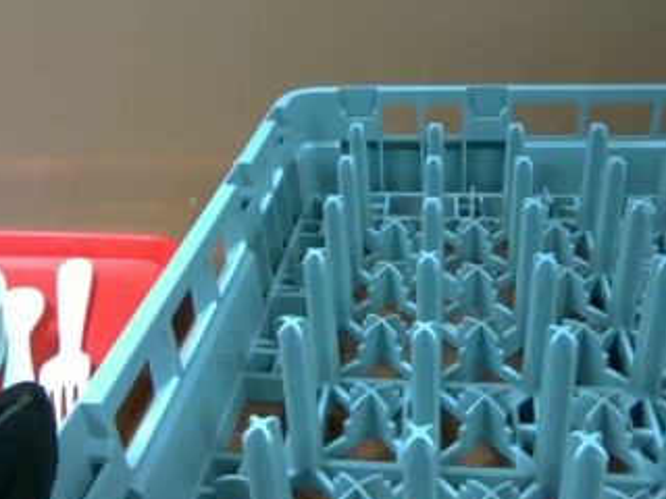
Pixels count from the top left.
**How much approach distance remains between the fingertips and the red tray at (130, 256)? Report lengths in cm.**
34.0 cm

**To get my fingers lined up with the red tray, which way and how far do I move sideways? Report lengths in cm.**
17.9 cm left

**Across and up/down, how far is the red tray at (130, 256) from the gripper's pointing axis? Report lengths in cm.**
17.9 cm left, 18.5 cm down

